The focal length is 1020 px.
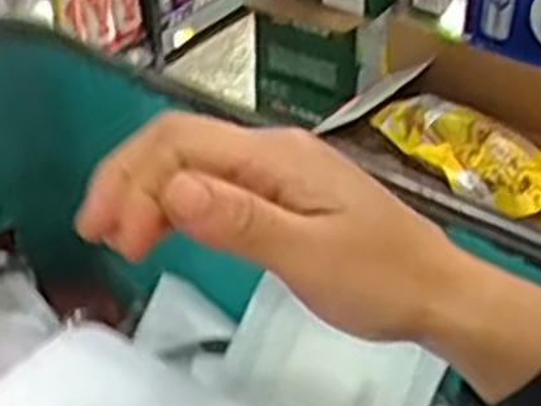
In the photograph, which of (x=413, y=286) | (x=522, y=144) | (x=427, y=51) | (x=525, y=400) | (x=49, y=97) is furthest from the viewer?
(x=427, y=51)

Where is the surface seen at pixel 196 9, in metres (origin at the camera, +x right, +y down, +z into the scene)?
(-0.197, -0.523, 2.838)

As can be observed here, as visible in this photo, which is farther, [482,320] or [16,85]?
[16,85]

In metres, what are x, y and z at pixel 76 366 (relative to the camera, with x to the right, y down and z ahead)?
(-0.107, 0.090, 0.573)

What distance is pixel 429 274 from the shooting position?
0.334m

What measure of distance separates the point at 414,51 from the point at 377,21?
78mm

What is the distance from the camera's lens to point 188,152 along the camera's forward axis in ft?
1.100

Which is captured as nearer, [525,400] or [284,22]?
[525,400]

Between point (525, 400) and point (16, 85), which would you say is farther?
point (16, 85)

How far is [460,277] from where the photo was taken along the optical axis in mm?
339

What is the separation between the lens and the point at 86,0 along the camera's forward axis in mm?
2508

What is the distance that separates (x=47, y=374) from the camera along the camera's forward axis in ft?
1.865

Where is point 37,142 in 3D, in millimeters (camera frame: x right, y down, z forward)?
(-154, -39, 701)

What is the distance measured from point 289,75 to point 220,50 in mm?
1018

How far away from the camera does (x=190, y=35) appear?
2.846 meters

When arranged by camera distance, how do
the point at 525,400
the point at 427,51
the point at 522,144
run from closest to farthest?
the point at 525,400
the point at 522,144
the point at 427,51

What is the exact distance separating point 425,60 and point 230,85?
1152 mm

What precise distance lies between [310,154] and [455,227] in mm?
234

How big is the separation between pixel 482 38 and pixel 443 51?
7.7cm

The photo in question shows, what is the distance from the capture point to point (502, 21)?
151.8cm

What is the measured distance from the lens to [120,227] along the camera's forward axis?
0.338 meters

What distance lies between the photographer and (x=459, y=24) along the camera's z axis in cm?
157.1

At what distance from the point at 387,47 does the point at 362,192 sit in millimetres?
1361
